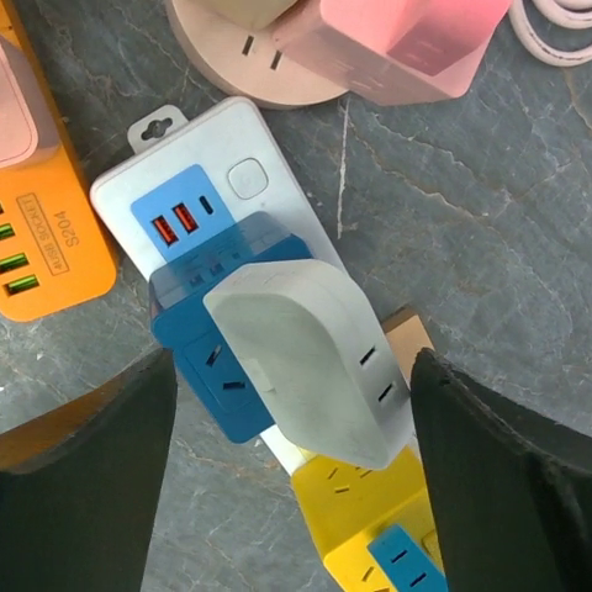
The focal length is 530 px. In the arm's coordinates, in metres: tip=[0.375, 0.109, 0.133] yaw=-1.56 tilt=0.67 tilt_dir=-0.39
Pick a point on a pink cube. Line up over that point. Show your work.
Pink cube: pixel (406, 43)
Spot straight below the gripper: (292, 357)
Gap right in the image ~ 0.035 m
Gap up in the image ~ 0.084 m
Image right, in the arm's axes = (cos(yaw), sin(yaw)) = (cos(-1.56), sin(-1.56)) = (0.011, -1.000)
Image up, in the arm's axes = (-sin(yaw), cos(yaw)) = (1.000, 0.011)
Move = gap right * image right + gap up * image up = 0.035 * (0.011, -1.000) + 0.084 * (1.000, 0.011) = (0.084, -0.034) m
Target = tip + move = (0.375, 0.109) + (0.084, -0.034) = (0.459, 0.075) m
Distance to move = sqrt(0.084**2 + (-0.034)**2) = 0.091 m
Already lined up (within 0.02 m)? 0.091 >= 0.02, so no
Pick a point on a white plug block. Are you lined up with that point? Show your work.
White plug block: pixel (310, 359)
Spot straight below the gripper: (292, 357)
Gap right in the image ~ 0.003 m
Gap up in the image ~ 0.002 m
Image right, in the arm's axes = (cos(yaw), sin(yaw)) = (cos(-1.56), sin(-1.56)) = (0.011, -1.000)
Image up, in the arm's axes = (-sin(yaw), cos(yaw)) = (1.000, 0.011)
Move = gap right * image right + gap up * image up = 0.003 * (0.011, -1.000) + 0.002 * (1.000, 0.011) = (0.002, -0.003) m
Target = tip + move = (0.375, 0.109) + (0.002, -0.003) = (0.377, 0.106) m
Distance to move = sqrt(0.002**2 + (-0.003)**2) = 0.004 m
Lined up (within 0.02 m)? 0.004 < 0.02, so yes
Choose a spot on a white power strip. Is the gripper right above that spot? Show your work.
White power strip: pixel (211, 149)
Spot straight below the gripper: (292, 357)
Gap right in the image ~ -0.006 m
Gap up in the image ~ 0.056 m
Image right, in the arm's axes = (cos(yaw), sin(yaw)) = (cos(-1.56), sin(-1.56)) = (0.011, -1.000)
Image up, in the arm's axes = (-sin(yaw), cos(yaw)) = (1.000, 0.011)
Move = gap right * image right + gap up * image up = -0.006 * (0.011, -1.000) + 0.056 * (1.000, 0.011) = (0.056, 0.007) m
Target = tip + move = (0.375, 0.109) + (0.056, 0.007) = (0.431, 0.116) m
Distance to move = sqrt(0.056**2 + 0.007**2) = 0.056 m
Lined up (within 0.02 m)? 0.056 >= 0.02, so no
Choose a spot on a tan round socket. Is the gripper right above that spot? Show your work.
Tan round socket: pixel (247, 62)
Spot straight below the gripper: (292, 357)
Gap right in the image ~ 0.009 m, after correcting for the viewing angle (in raw pixels, the point is left of the landing spot)
Gap up in the image ~ 0.090 m
Image right, in the arm's axes = (cos(yaw), sin(yaw)) = (cos(-1.56), sin(-1.56)) = (0.011, -1.000)
Image up, in the arm's axes = (-sin(yaw), cos(yaw)) = (1.000, 0.011)
Move = gap right * image right + gap up * image up = 0.009 * (0.011, -1.000) + 0.090 * (1.000, 0.011) = (0.090, -0.008) m
Target = tip + move = (0.375, 0.109) + (0.090, -0.008) = (0.465, 0.101) m
Distance to move = sqrt(0.090**2 + (-0.008)**2) = 0.090 m
Lined up (within 0.02 m)? 0.090 >= 0.02, so no
